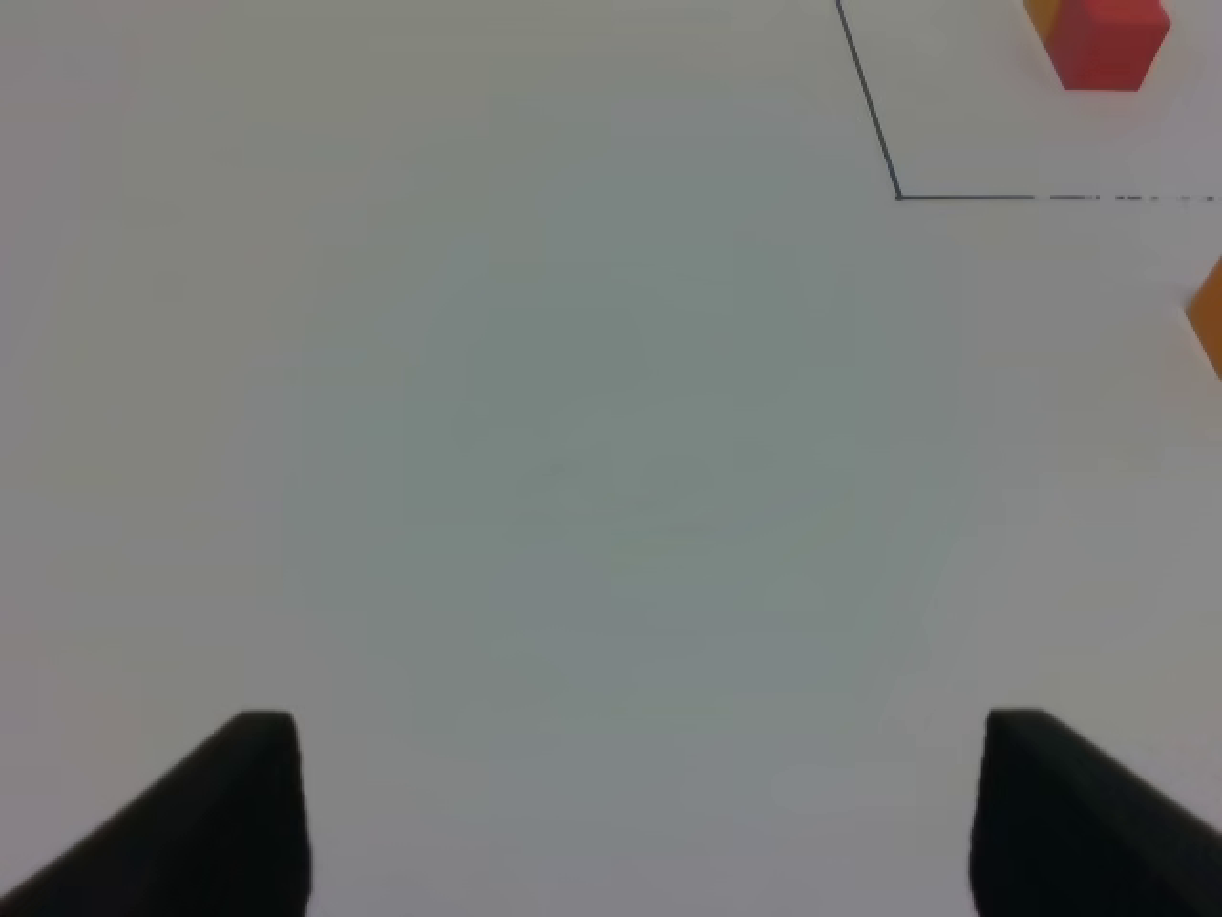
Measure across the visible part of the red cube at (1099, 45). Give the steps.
True size ≈ 5.7 cm
Endpoints: (1047, 45), (1159, 45)
Size in the image = 1159 − 1047 = 112 px
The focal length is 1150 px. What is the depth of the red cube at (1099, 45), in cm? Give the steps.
Depth = focal length × true size ÷ size in the image = 1150 × 5.7 ÷ 112 = 58.5 cm
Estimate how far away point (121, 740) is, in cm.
34.8
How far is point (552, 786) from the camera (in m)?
0.351
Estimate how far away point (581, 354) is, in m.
0.464
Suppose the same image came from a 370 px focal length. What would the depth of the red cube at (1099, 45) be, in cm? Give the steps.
Depth = focal length × true size ÷ size in the image = 370 × 5.7 ÷ 112 = 18.8 cm
